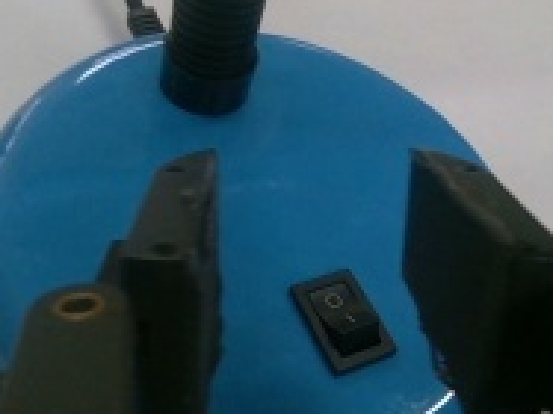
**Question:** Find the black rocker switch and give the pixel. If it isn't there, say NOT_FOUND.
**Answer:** <338, 323>

